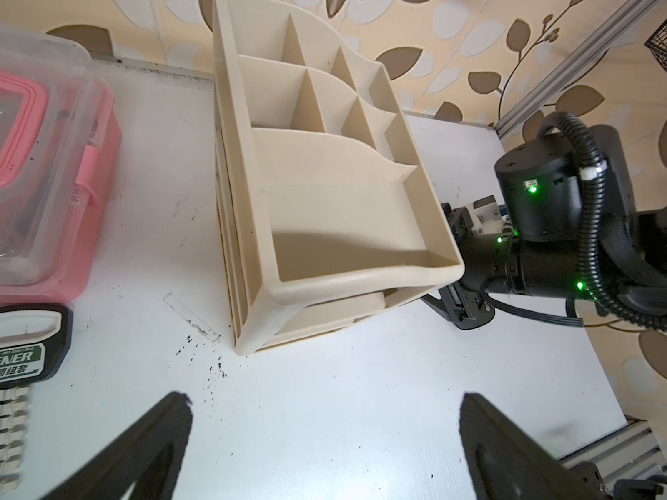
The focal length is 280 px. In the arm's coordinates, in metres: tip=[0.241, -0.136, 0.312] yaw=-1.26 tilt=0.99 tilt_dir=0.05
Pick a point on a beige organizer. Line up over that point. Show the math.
Beige organizer: pixel (337, 238)
Spot straight below the gripper: (238, 404)
Error right in the image ≈ 0.031 m
Error up in the image ≈ 0.097 m
Image right, in the arm's axes = (cos(yaw), sin(yaw)) = (cos(-1.26), sin(-1.26)) = (0.306, -0.952)
Image up, in the arm's axes = (-sin(yaw), cos(yaw)) = (0.952, 0.306)
Move = error right · image right + error up · image up = 0.031 · (0.306, -0.952) + 0.097 · (0.952, 0.306) = (0.102, 0.000) m
New position = tip + move = (0.241, -0.136) + (0.102, 0.000) = (0.343, -0.136) m
Length of the move = √(0.102² + 0.000²) = 0.102 m
Lined up already (within 0.02 m)? 0.102 ≥ 0.02, so no
